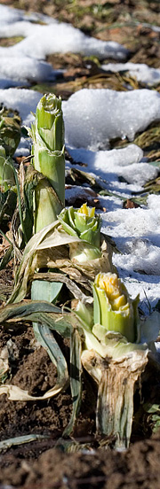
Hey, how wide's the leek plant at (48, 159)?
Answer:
3.2 cm.
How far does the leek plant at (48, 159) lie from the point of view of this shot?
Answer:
88.8 cm.
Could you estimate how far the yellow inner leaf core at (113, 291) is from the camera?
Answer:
76.0 cm.
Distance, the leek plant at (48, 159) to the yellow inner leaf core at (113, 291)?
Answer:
19.5 cm.
